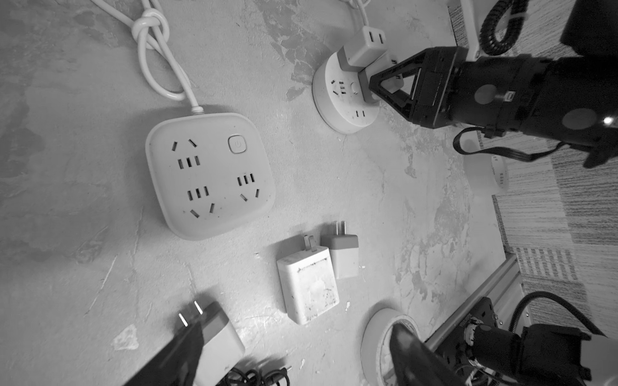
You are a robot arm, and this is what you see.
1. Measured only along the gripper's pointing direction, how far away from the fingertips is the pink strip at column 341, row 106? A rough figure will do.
roughly 230 mm
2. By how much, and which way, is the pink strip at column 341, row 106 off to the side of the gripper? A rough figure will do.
62 mm right
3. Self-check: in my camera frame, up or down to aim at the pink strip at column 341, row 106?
up
